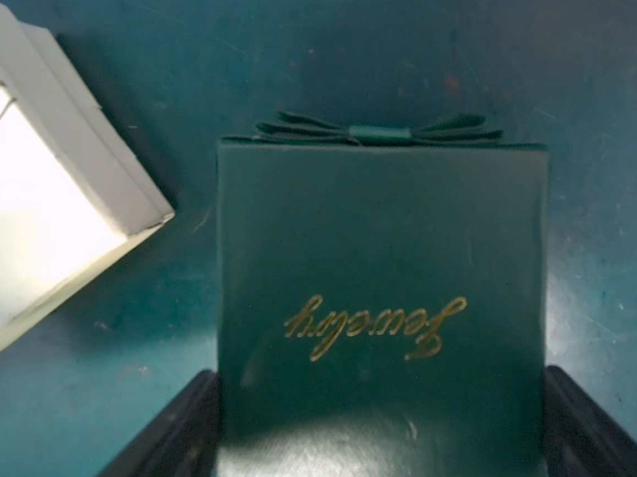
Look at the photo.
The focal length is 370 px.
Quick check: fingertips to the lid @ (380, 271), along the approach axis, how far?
11 mm
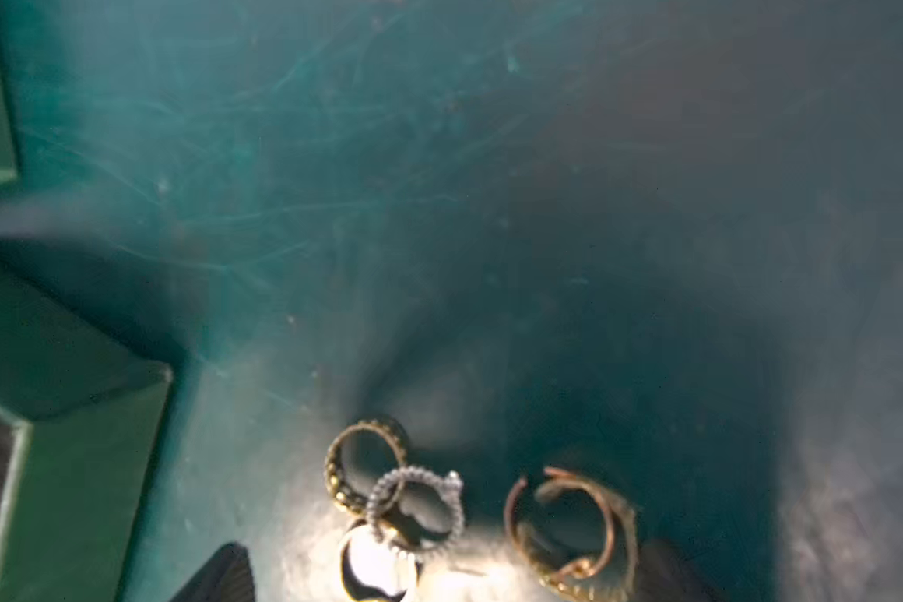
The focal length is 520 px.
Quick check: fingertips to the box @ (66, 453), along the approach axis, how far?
17 mm
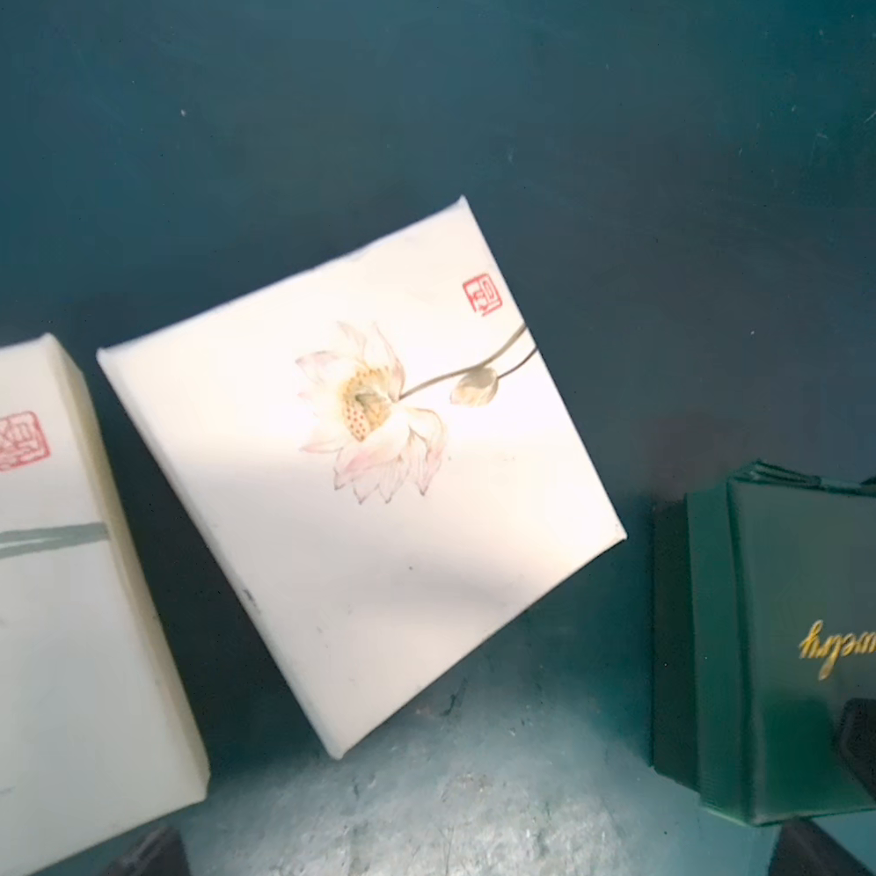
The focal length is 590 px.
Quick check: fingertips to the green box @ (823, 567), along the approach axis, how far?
76 mm
